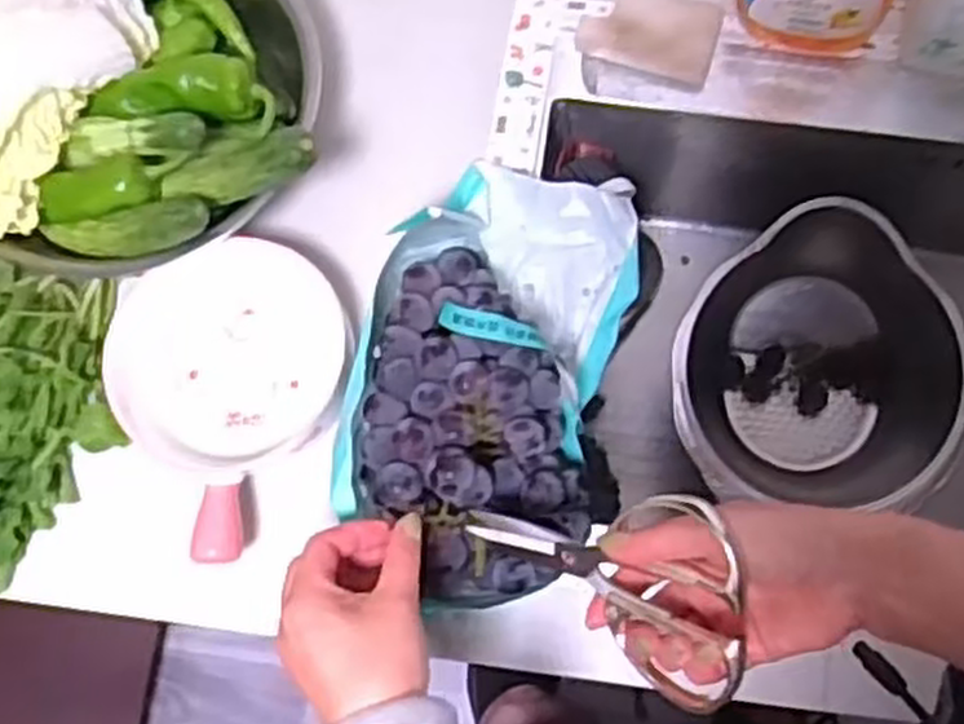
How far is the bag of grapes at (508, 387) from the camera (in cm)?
62.6
